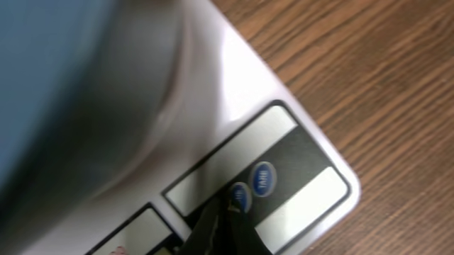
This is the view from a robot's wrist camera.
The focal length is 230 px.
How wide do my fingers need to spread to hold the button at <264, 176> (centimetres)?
1.2 centimetres
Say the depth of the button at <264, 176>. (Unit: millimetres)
103 millimetres
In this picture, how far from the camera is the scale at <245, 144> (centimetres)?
10.2 centimetres
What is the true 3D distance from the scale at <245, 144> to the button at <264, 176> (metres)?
0.017 metres
